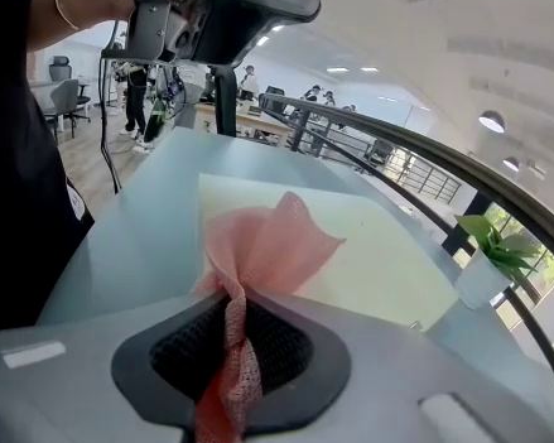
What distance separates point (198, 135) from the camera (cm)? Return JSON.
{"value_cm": 58.5}
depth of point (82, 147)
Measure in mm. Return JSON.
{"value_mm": 1542}
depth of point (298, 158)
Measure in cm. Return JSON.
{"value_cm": 75.1}
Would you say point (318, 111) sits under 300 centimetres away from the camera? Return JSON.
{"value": true}
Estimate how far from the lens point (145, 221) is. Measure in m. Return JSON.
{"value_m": 0.218}
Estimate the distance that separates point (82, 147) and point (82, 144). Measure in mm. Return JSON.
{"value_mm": 100}
